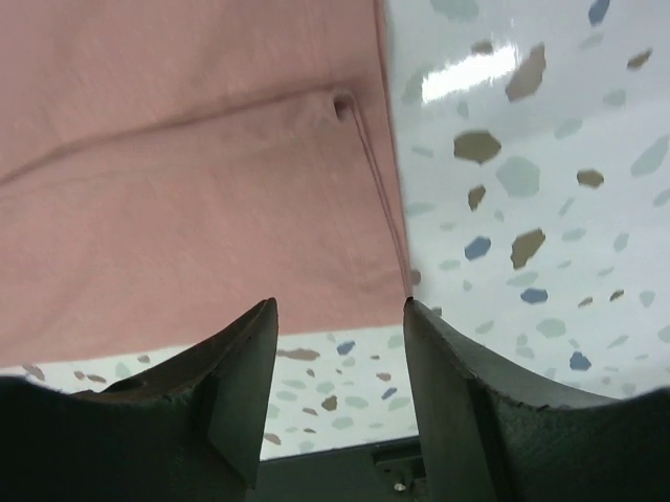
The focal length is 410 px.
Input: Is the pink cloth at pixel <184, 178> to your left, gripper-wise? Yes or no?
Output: Yes
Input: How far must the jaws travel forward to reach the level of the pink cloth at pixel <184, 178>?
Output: 3.0 in
